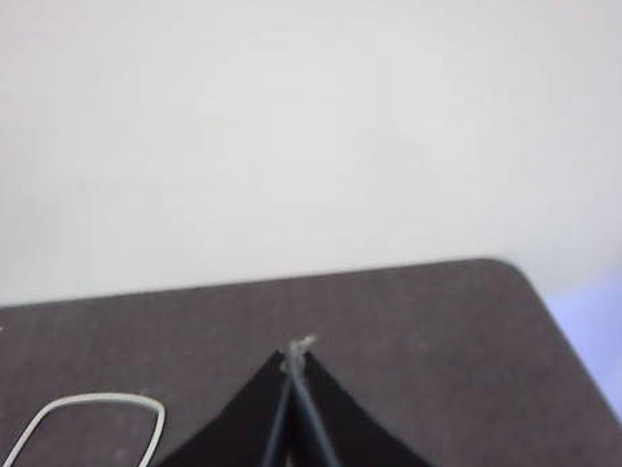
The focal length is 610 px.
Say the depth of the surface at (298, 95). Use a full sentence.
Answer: From where the picture was taken, the surface at (298, 95) is about 74.8 cm away.
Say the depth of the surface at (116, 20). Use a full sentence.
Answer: From where the picture was taken, the surface at (116, 20) is about 67.8 cm away.
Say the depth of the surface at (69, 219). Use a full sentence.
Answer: From where the picture was taken, the surface at (69, 219) is about 81.3 cm away.
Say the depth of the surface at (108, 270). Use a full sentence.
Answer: From where the picture was taken, the surface at (108, 270) is about 86.8 cm away.
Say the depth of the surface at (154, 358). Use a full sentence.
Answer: From where the picture was taken, the surface at (154, 358) is about 78.5 cm away.
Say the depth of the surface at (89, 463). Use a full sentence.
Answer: From where the picture was taken, the surface at (89, 463) is about 65.7 cm away.
